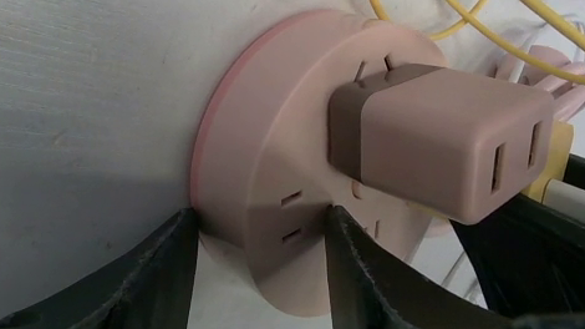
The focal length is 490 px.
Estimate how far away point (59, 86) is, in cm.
11.2
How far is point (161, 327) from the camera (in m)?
0.10
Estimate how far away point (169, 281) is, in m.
0.10
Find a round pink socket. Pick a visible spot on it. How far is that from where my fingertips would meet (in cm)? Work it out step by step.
Where the fingertips would meet: pixel (261, 214), depth ≈ 14.8 cm
Round pink socket: pixel (264, 182), depth ≈ 12.7 cm
Ahead = object depth - fingertip depth = 12.7 - 14.8 = -2.1 cm
Right of the fingertips ≈ 0.2 cm
Down from the fingertips ≈ -1.2 cm
Total distance = √(ahead² + right² + down²) = √((-2.1)² + 0.2² + (-1.2)²) = 2.4 cm
